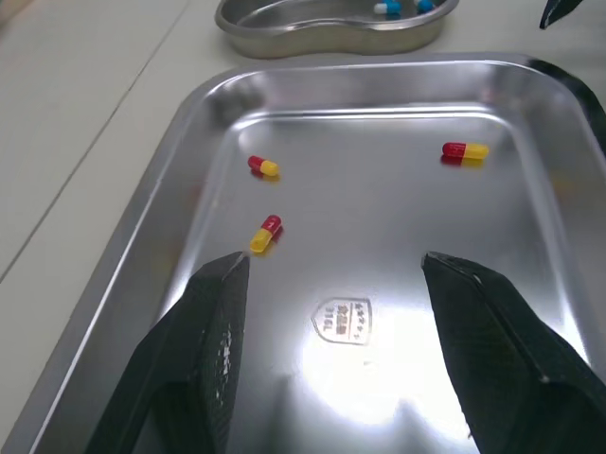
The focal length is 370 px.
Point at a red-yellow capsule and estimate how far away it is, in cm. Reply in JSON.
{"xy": [259, 165], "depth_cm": 20.9}
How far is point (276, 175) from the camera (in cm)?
21.1
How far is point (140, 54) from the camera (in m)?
0.317
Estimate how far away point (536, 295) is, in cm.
15.0
